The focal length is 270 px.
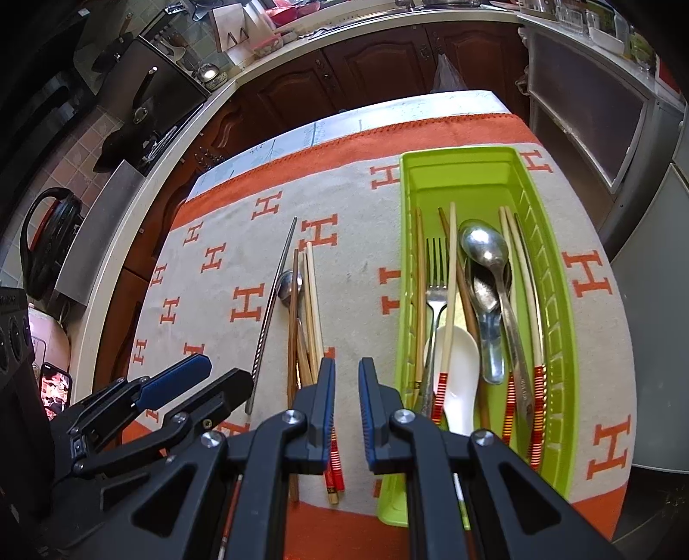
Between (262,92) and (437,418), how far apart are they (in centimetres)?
111.9

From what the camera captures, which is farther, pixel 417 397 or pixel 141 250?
pixel 141 250

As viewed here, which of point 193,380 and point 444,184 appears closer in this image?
point 193,380

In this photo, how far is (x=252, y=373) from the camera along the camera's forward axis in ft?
0.77

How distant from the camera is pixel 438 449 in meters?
0.06

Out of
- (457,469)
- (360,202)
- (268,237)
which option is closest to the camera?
(457,469)

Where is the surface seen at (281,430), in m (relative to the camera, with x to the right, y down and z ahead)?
(-0.020, 0.041, 0.072)

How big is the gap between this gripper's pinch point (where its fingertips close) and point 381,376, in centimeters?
7.8

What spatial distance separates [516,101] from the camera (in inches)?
25.59

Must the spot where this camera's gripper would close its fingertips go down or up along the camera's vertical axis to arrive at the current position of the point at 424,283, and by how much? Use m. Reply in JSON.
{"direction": "up", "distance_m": 0.047}

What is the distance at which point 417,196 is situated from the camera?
24.9 cm

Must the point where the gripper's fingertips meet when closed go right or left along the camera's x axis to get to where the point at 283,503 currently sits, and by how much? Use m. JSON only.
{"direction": "left", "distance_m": 0.017}

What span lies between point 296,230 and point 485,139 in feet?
0.88

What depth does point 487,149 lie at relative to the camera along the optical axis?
0.19 metres

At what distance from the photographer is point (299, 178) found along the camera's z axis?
342mm

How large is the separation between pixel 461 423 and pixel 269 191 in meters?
0.37

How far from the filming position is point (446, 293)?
19.6cm

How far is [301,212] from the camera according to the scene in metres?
0.31

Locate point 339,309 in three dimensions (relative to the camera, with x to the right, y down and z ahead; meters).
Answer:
(-0.005, 0.011, 0.234)

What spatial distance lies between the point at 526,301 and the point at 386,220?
0.15m

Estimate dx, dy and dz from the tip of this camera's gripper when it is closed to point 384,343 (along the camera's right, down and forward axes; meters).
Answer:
(0.030, 0.000, 0.078)

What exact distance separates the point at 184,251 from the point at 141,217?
193mm

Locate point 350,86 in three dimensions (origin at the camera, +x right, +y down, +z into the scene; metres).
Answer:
(0.019, -0.774, 0.740)

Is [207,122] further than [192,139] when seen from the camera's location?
Yes

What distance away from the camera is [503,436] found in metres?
0.14

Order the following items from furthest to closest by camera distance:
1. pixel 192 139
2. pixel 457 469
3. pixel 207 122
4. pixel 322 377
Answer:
pixel 207 122 > pixel 192 139 > pixel 322 377 > pixel 457 469

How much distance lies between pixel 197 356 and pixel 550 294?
0.25 meters
